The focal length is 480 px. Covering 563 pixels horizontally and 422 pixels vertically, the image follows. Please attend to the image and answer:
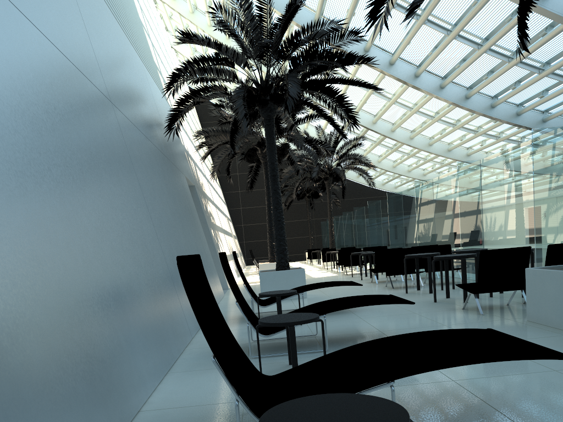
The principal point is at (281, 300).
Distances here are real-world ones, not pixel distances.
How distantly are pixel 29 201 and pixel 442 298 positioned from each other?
7207 mm

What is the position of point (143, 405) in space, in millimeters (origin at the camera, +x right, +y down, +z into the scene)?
(-1095, 836, 3810)

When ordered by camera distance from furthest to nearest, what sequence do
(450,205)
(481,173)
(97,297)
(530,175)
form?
1. (450,205)
2. (481,173)
3. (530,175)
4. (97,297)

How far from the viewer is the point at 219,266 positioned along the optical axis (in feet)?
48.2

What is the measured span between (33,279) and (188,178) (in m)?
11.1

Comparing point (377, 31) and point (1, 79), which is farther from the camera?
point (377, 31)

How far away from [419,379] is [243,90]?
757cm

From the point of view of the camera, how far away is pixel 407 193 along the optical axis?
15360mm

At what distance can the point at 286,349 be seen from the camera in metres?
5.44

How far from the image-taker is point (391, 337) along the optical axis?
3.39m

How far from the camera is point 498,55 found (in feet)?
44.5

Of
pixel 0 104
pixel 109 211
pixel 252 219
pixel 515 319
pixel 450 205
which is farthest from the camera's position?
pixel 252 219

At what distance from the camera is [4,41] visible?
10.9 ft

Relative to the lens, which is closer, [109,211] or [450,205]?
[109,211]

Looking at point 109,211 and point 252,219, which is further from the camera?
point 252,219

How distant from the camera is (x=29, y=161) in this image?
10.2 feet

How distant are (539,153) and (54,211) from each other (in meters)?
7.23

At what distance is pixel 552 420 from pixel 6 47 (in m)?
4.33

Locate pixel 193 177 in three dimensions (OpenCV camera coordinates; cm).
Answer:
(-272, -380, 1488)

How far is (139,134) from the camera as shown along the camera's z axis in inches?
299

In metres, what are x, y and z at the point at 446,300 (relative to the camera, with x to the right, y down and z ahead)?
(2.85, 0.00, 8.27)

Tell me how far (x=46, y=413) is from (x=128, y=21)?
36.6 ft

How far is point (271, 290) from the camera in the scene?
10.4m
